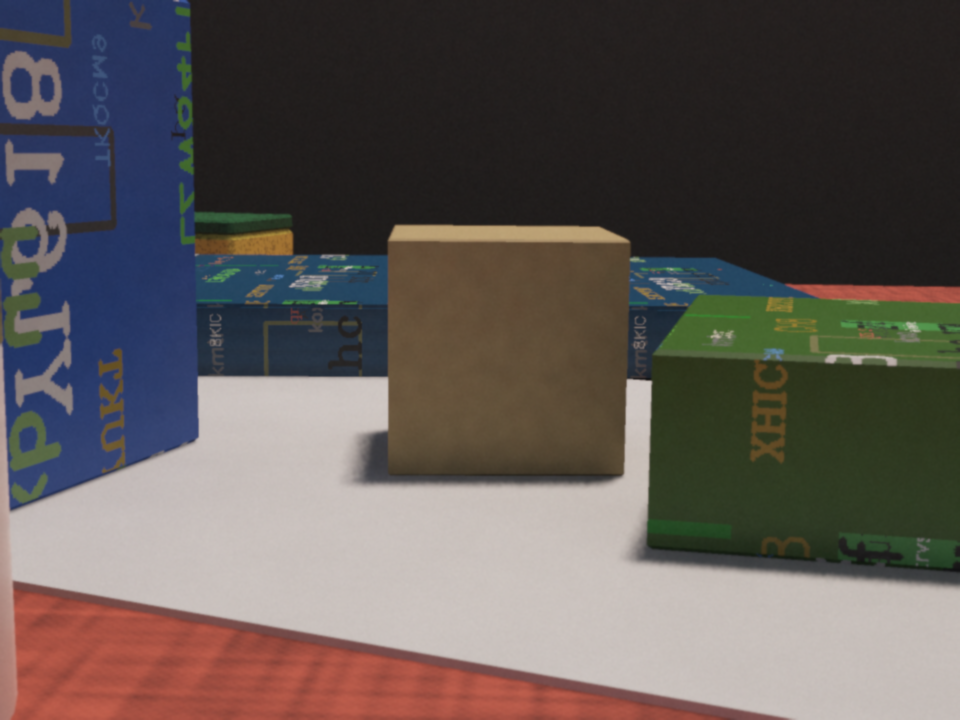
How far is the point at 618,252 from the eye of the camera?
0.811 feet

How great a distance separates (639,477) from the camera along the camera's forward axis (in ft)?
0.830

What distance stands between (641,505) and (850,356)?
0.051 m

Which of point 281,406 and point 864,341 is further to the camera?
point 281,406

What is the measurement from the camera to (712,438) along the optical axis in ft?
0.662

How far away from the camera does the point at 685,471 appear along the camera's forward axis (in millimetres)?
203

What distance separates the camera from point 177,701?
0.497 feet

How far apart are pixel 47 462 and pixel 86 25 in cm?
7.6

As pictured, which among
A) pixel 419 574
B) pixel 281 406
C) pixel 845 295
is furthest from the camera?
pixel 845 295

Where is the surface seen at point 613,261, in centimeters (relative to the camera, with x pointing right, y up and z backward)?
(2.4, 1.8, -24.7)

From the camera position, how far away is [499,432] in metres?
0.251

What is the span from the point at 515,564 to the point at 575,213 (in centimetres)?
67.2

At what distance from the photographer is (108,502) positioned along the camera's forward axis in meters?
0.231

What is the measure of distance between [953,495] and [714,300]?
84 mm

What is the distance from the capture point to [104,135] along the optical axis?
9.56 inches

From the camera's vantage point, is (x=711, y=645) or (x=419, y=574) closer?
(x=711, y=645)

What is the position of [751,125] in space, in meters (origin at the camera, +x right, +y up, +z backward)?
(0.168, 0.145, -0.842)
